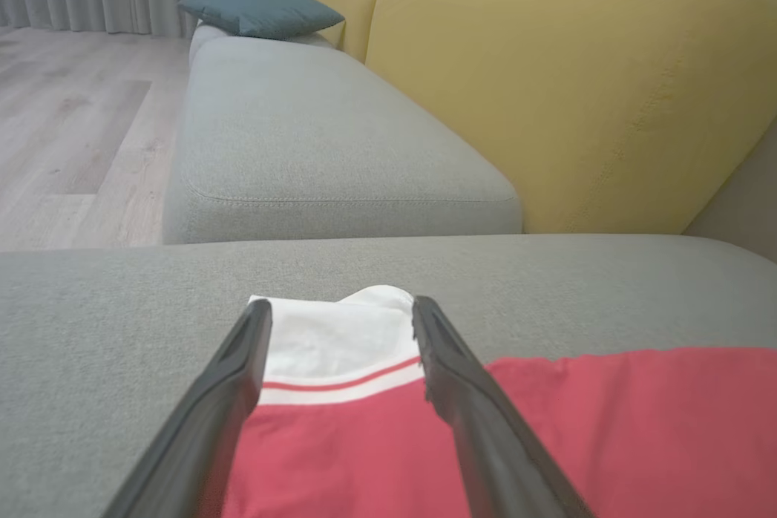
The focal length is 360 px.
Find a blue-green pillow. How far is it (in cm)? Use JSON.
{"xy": [255, 15], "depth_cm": 124.9}
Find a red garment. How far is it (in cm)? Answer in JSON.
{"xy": [674, 430], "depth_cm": 21.3}
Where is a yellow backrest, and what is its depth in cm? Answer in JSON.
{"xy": [611, 92], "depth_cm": 49.6}
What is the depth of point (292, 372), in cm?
20.6
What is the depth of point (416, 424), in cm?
19.3
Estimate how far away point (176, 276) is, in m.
0.283
